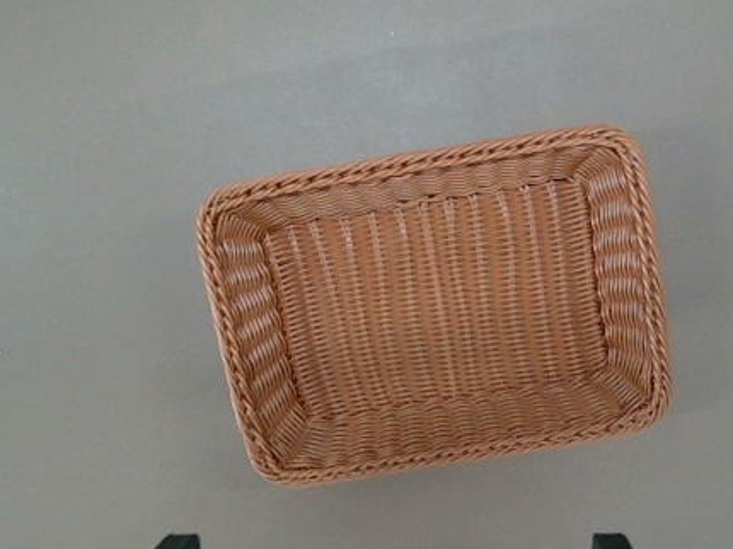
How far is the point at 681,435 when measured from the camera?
557mm

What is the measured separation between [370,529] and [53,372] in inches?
12.25

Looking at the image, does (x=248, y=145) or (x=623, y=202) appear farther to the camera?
(x=248, y=145)

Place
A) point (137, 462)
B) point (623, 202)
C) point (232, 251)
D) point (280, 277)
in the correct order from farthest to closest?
point (137, 462), point (280, 277), point (232, 251), point (623, 202)

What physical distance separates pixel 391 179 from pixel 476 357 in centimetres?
17.2

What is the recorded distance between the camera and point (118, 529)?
2.022ft

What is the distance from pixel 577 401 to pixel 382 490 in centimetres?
19.1

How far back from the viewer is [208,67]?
558 mm

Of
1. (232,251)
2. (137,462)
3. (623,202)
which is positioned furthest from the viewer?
(137,462)

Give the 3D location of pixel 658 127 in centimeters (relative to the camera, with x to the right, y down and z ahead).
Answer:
(24.2, -12.3, 52.8)

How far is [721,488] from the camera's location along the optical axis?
55.9 cm

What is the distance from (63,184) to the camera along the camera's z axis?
0.58 metres

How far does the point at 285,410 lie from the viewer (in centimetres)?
56.8

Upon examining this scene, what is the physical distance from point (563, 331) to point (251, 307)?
0.26 metres

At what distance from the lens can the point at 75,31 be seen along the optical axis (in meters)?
0.56

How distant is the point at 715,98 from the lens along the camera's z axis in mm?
521

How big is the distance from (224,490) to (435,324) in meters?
0.24

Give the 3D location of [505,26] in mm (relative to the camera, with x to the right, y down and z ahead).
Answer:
(113, -200, 531)

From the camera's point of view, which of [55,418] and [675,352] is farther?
[55,418]

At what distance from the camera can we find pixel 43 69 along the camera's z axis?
571 millimetres

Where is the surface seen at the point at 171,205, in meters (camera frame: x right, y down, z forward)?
(-0.161, -0.057, 0.575)

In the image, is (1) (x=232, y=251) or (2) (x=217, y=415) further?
(2) (x=217, y=415)

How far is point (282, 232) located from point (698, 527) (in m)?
0.46
